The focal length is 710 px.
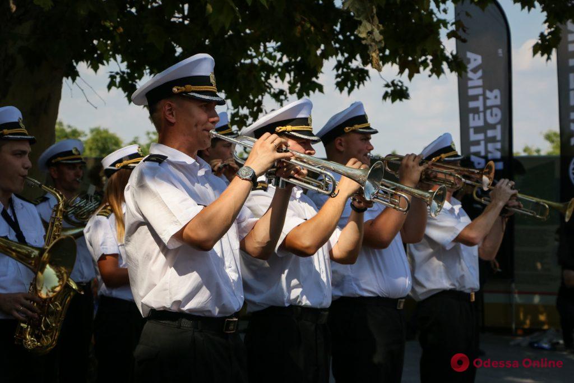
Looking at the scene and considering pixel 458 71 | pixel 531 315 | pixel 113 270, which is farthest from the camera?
pixel 531 315

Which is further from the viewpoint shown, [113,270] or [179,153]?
[113,270]

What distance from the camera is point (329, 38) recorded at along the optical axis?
297 inches

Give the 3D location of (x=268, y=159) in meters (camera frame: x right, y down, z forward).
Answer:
(-0.08, -0.14, 3.20)

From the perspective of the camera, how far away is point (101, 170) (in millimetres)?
7406

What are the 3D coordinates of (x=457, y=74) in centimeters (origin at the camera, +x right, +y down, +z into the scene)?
(224, -153, 928)

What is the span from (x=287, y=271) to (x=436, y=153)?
2.72 metres

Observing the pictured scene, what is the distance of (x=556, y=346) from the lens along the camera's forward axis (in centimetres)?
1056

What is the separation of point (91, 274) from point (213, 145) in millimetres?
1497

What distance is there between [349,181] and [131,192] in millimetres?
1348

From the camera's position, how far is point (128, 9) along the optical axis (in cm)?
725

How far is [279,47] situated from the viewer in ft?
27.8

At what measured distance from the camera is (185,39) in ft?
22.6

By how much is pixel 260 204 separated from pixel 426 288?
2.05 metres

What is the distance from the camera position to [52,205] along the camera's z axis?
19.7 feet

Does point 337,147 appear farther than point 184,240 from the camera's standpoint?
Yes

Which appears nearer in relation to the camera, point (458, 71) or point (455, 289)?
point (455, 289)

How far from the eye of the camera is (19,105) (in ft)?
22.5

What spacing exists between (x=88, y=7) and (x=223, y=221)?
337cm

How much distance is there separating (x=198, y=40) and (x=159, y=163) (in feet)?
13.8

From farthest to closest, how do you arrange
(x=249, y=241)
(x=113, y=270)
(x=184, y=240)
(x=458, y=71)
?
(x=458, y=71)
(x=113, y=270)
(x=249, y=241)
(x=184, y=240)

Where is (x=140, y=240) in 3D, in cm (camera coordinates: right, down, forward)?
(-66, 22, 321)

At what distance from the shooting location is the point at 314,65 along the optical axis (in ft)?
24.8
